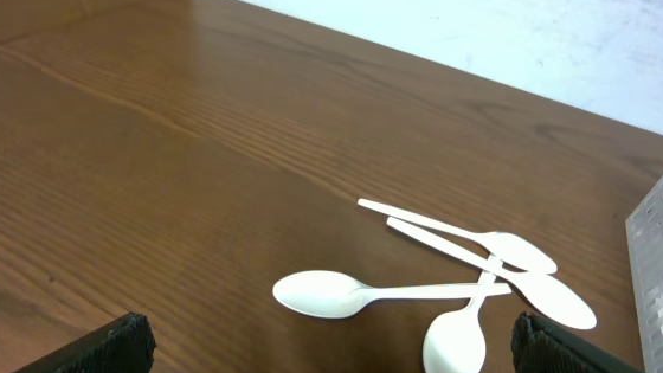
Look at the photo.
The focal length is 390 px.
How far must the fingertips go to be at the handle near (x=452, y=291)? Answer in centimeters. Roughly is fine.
20 cm

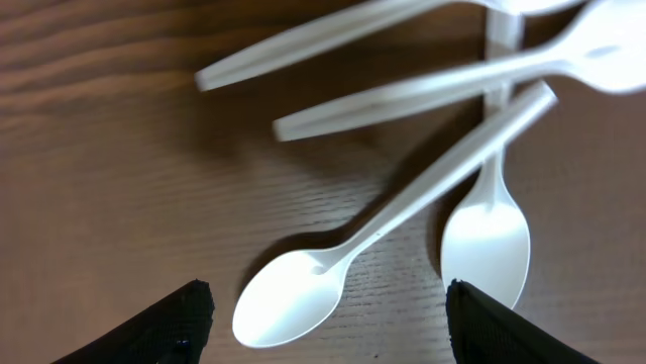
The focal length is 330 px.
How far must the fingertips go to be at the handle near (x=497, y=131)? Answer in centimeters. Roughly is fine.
9 cm

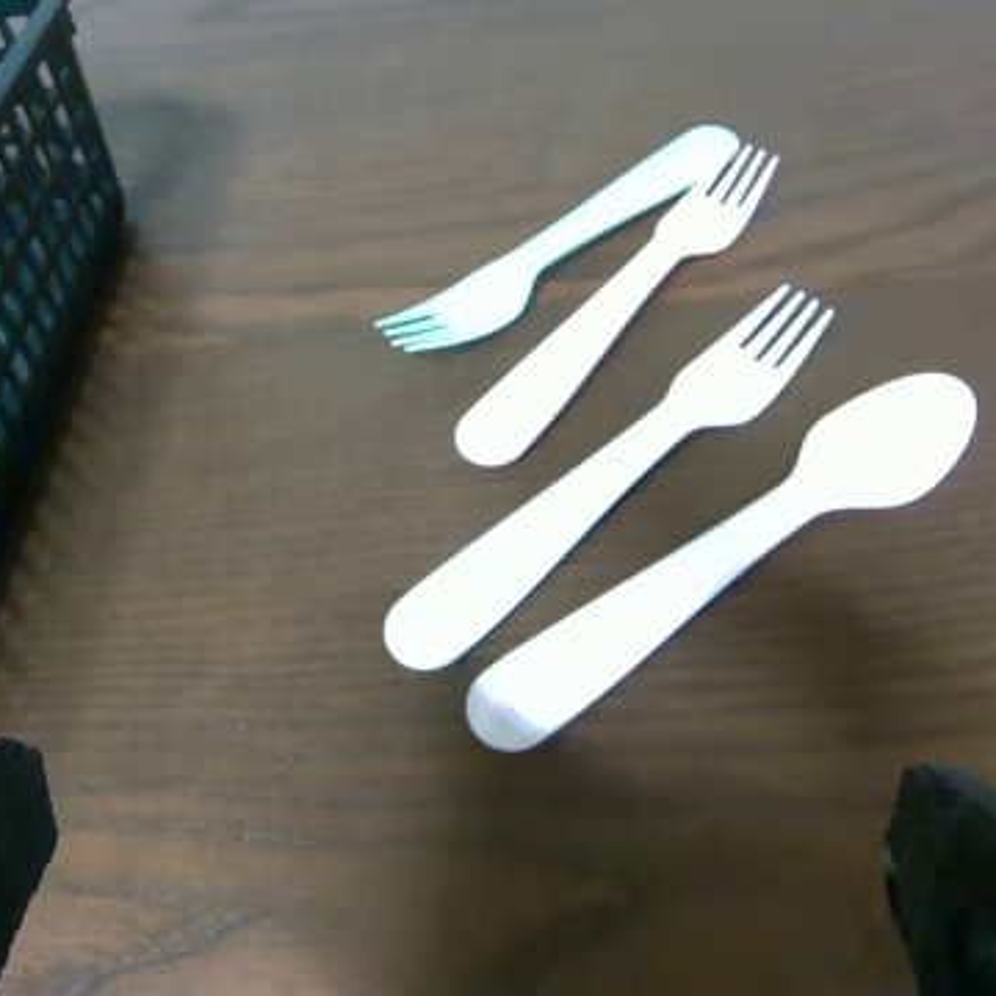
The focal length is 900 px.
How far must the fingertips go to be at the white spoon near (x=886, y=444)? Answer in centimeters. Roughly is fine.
20 cm

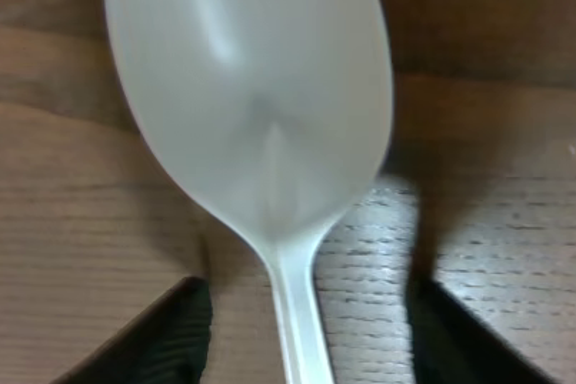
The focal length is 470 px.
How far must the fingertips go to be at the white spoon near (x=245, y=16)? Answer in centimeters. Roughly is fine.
6 cm

